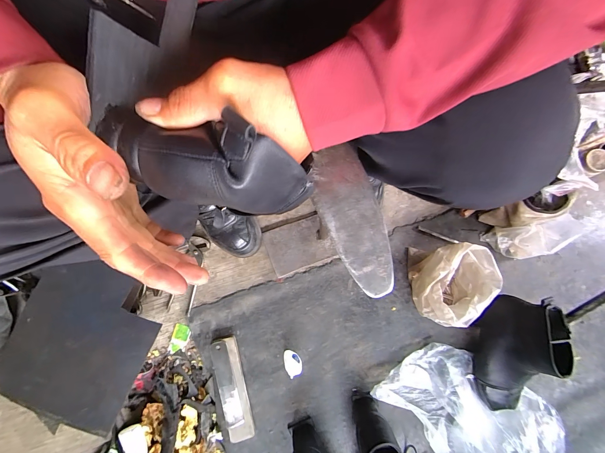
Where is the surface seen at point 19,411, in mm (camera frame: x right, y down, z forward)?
(-529, 346, 532)

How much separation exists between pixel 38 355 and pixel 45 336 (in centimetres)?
3.0

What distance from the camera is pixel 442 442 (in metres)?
0.518

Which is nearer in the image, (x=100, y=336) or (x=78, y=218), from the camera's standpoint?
(x=78, y=218)

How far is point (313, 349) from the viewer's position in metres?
0.556

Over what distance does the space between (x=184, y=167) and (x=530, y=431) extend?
2.183 ft

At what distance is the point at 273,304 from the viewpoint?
575 millimetres

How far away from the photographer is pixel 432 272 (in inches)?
20.77

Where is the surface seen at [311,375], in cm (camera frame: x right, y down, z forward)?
(1.7, 28.9, 54.9)

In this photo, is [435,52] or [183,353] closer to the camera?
[435,52]

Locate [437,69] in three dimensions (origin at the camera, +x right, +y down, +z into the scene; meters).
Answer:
(0.078, -0.091, 0.165)

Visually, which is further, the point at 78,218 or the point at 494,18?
the point at 78,218

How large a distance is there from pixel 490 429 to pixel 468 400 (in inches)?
1.80

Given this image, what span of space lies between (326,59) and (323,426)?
1.962 feet

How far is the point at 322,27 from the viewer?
0.907ft

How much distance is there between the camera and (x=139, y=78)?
209mm

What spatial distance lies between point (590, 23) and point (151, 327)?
2.066 feet

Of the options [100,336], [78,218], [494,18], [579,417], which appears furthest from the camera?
[579,417]

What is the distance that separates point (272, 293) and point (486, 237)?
45.6 cm

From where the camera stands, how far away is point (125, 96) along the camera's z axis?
20.2cm

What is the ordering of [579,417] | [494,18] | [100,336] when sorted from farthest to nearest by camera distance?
[579,417] > [100,336] > [494,18]

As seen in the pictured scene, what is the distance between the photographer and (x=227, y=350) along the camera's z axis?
0.543 metres

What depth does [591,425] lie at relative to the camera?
521 millimetres
